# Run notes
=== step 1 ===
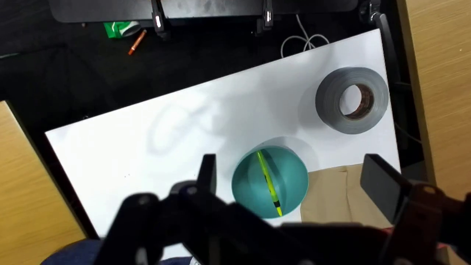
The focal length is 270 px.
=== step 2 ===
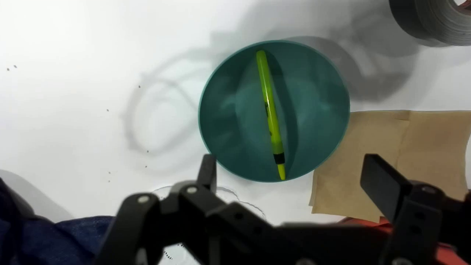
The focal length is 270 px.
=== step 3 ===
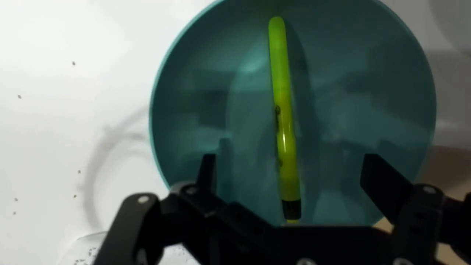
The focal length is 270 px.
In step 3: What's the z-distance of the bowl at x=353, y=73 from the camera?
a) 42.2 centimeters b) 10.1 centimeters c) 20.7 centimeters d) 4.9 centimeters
c) 20.7 centimeters
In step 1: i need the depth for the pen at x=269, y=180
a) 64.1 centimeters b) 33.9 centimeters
a) 64.1 centimeters
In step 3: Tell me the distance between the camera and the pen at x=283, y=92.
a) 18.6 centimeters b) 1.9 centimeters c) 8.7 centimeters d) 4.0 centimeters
a) 18.6 centimeters
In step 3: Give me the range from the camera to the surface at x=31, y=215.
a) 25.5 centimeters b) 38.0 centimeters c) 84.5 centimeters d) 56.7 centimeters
a) 25.5 centimeters
